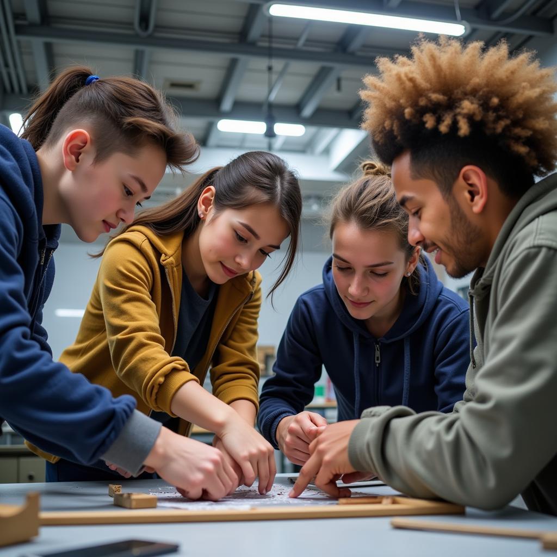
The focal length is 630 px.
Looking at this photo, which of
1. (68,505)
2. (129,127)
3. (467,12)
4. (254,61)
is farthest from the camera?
(254,61)

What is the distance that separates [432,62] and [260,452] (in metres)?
0.81

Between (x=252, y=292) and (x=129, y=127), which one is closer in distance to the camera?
(x=129, y=127)

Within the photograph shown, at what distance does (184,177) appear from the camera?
194 centimetres

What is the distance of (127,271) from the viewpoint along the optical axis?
1.40 m

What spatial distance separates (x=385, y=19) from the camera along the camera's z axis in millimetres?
3367

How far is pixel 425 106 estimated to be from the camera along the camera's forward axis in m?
1.16

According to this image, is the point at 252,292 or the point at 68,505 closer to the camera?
the point at 68,505

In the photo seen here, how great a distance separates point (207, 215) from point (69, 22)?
348cm

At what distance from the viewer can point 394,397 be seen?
5.71 feet

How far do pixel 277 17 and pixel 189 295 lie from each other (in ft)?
10.8

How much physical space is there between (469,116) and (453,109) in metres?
0.04

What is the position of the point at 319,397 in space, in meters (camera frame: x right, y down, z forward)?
(0.40, 1.15, 6.11)

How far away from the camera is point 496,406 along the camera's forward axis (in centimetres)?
86

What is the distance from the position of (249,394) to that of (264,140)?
5.22 m

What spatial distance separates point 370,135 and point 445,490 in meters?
0.74

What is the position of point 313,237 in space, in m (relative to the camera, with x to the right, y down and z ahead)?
(0.42, -0.49, 7.62)

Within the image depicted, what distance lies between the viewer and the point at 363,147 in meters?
5.89

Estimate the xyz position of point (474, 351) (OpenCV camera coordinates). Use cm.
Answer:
(40, 15, 129)

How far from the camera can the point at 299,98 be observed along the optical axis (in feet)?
18.5

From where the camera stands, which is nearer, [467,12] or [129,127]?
[129,127]

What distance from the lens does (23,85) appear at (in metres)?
5.01

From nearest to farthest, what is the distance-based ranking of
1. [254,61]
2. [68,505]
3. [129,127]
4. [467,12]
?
1. [68,505]
2. [129,127]
3. [467,12]
4. [254,61]
